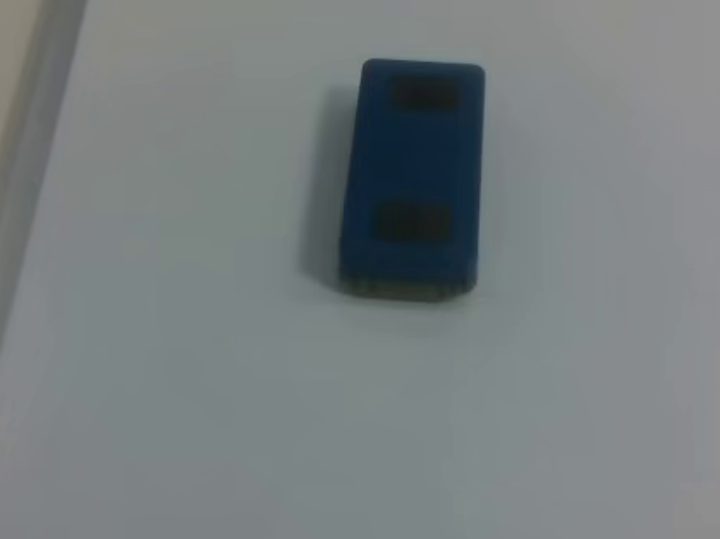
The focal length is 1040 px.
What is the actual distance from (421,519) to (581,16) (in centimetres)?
26.5

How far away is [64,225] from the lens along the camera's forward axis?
45.0cm

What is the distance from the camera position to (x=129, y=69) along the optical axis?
497 mm

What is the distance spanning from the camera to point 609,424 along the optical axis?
40.5 cm

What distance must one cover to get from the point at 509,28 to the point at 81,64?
20.5 centimetres

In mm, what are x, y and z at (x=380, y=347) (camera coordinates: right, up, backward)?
(8, -32, -421)

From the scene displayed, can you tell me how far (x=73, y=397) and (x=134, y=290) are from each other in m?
0.053

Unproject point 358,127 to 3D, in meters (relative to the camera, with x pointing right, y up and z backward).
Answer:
(-0.001, 0.061, -0.450)

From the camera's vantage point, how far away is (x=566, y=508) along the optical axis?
1.269ft

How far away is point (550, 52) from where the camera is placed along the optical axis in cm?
50.5

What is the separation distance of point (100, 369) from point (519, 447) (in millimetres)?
168

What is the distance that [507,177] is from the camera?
0.467 metres

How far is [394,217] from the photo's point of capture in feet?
1.410

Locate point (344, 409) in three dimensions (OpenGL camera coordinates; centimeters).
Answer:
(-0.6, -5.5, -40.6)

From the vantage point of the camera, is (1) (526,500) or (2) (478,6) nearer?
(1) (526,500)

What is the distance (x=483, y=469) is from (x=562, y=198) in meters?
0.133

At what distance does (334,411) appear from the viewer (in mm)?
406

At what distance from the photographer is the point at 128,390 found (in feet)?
1.343

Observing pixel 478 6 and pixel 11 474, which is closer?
pixel 11 474

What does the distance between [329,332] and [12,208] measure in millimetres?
151
